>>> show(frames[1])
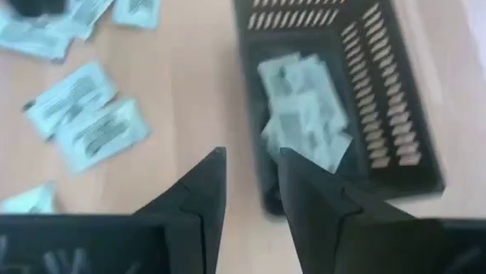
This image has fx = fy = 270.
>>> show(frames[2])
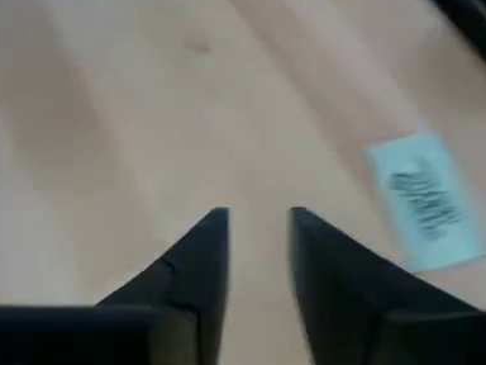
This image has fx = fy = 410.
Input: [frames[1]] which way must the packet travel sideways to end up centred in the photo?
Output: right
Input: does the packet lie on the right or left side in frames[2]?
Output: right
